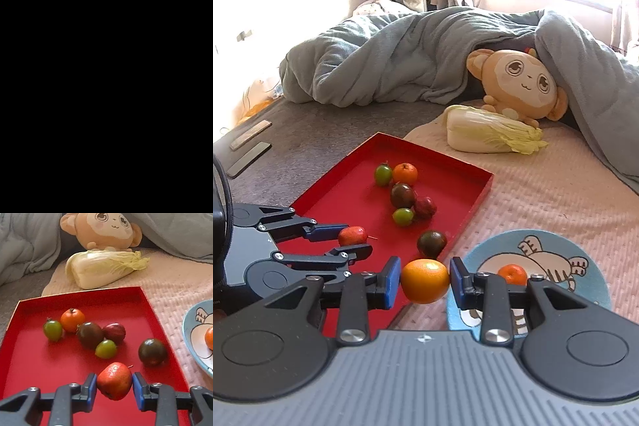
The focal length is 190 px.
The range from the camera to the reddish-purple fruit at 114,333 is 0.264 m.
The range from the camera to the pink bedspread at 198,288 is 0.380 m.
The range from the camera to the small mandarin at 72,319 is 0.290 m.
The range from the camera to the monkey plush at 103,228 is 0.445 m.
